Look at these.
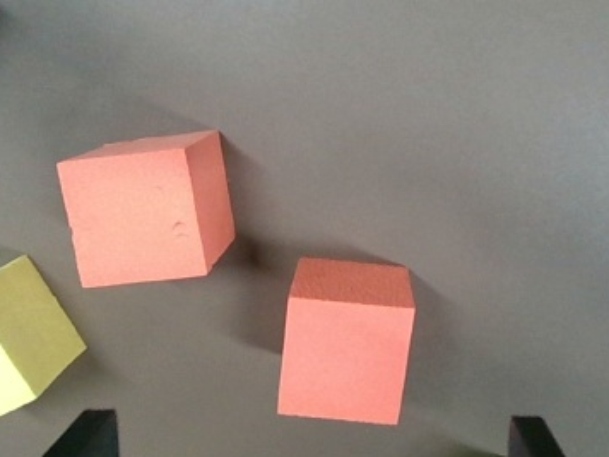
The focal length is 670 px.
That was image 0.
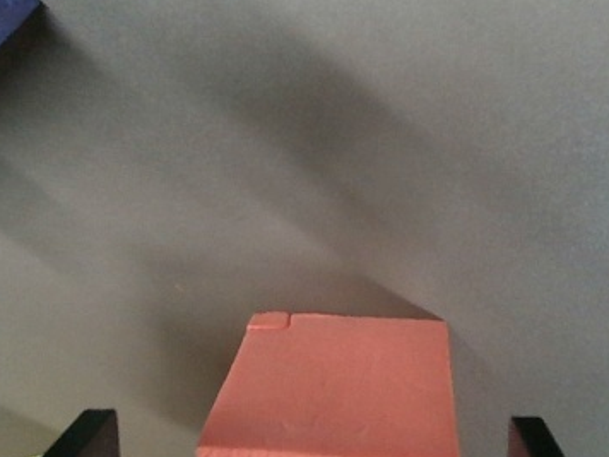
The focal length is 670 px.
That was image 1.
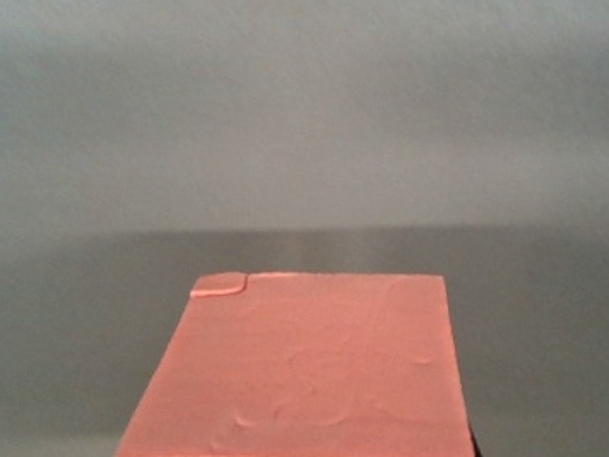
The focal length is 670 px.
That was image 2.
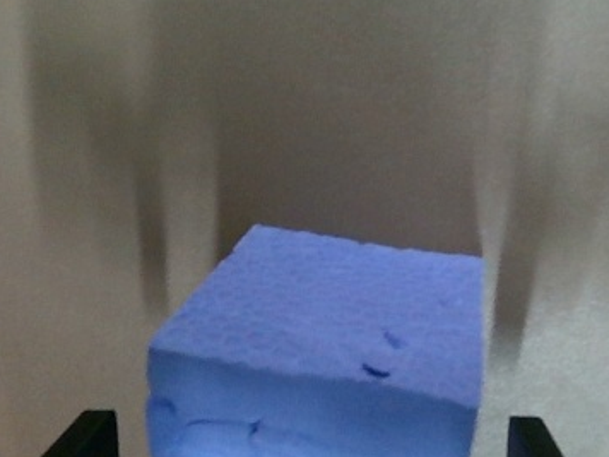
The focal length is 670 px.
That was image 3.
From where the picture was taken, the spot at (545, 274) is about 15.8 cm away.
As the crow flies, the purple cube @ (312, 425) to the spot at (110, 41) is 10.6 cm.
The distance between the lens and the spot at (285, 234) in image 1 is 19.7 cm.
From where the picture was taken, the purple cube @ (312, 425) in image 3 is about 11.5 cm away.
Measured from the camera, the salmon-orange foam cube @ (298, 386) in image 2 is 12.2 cm away.
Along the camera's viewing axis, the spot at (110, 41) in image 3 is 16.5 cm out.
